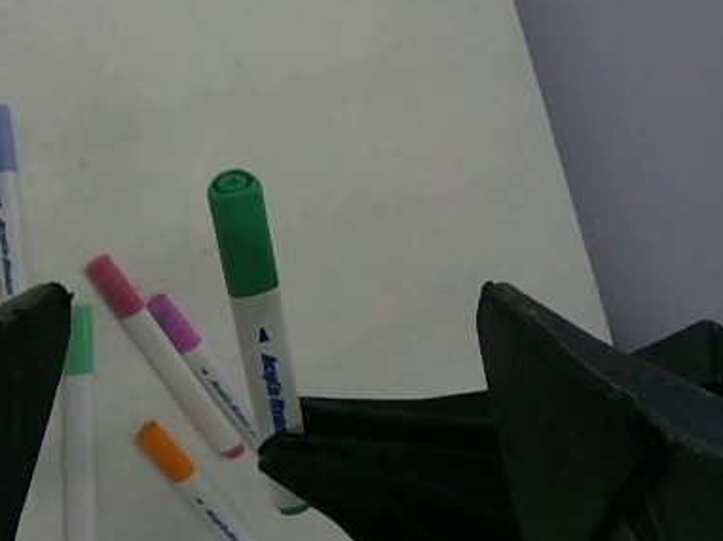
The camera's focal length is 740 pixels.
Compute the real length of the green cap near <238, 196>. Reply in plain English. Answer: I'd guess 3.1 cm.
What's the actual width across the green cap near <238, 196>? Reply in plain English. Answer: It's about 1.2 cm across.
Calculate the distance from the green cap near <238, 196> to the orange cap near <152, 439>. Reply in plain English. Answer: My estimate is 22.0 cm.
